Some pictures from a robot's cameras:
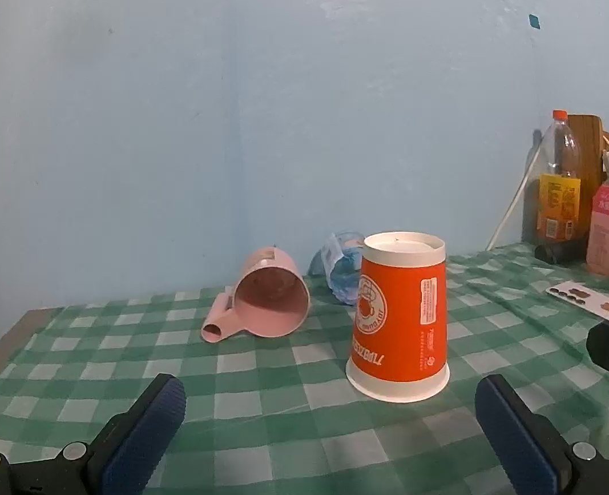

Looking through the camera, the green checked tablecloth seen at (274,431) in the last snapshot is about 0.212 m away.
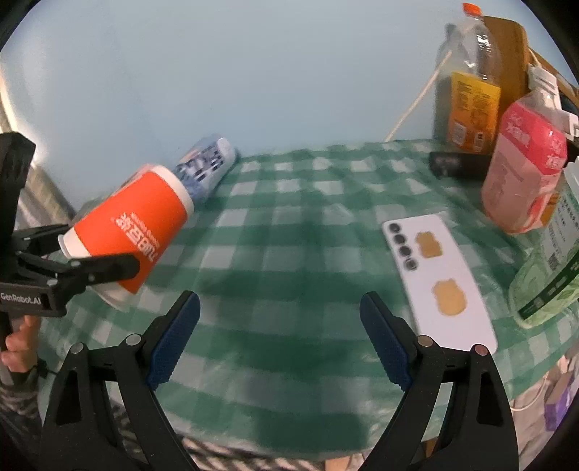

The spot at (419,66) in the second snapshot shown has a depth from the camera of 0.221 m.
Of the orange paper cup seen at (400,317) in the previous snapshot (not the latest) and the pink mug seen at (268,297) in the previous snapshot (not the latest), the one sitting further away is the pink mug.
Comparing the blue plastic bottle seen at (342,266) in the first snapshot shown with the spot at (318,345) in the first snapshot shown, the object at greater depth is the blue plastic bottle seen at (342,266) in the first snapshot shown.
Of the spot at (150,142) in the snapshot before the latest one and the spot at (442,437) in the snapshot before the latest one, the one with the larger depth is the spot at (150,142) in the snapshot before the latest one.
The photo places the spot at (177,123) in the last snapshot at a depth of 0.338 m.
